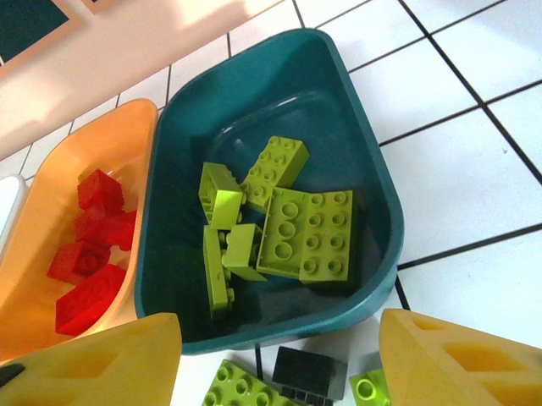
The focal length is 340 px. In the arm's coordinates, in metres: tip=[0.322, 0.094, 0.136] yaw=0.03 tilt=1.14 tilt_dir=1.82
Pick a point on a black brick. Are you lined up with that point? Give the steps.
Black brick: pixel (310, 372)
Spot straight below the gripper: (365, 380)
Offset right in the picture ≈ -0.026 m
Offset up in the picture ≈ 0.005 m
Picture right, in the arm's axes = (cos(yaw), sin(yaw)) = (cos(0.03), sin(0.03)) = (1.000, 0.030)
Picture up, in the arm's axes = (-sin(yaw), cos(yaw)) = (-0.030, 1.000)
Move = offset right * picture right + offset up * picture up = -0.026 * (1.000, 0.030) + 0.005 * (-0.030, 1.000) = (-0.026, 0.004) m
Goal = tip + move = (0.322, 0.094) + (-0.026, 0.004) = (0.296, 0.098) m
Distance to move = sqrt((-0.026)^2 + 0.004^2) = 0.026 m
Lined up (within 0.02 m)? 0.026 >= 0.02, so no
